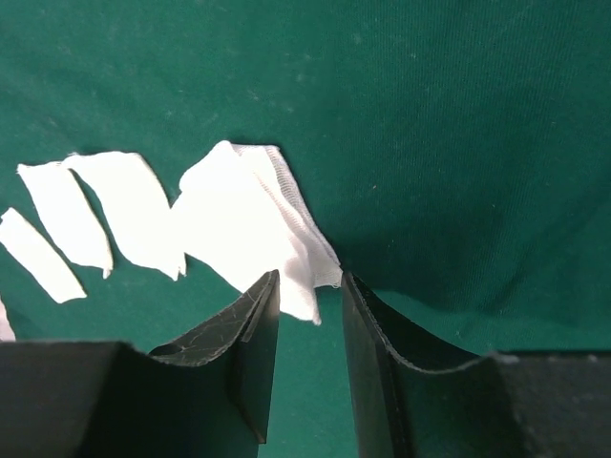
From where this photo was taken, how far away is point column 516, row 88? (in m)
about 0.097 m

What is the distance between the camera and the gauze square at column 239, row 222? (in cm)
about 15.5 cm

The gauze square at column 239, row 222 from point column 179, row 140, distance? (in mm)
about 41 mm

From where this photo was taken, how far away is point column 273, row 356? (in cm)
about 12.6 cm

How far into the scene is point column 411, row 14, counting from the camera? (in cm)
about 9.7 cm

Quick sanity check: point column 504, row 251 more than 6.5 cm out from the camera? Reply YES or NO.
YES

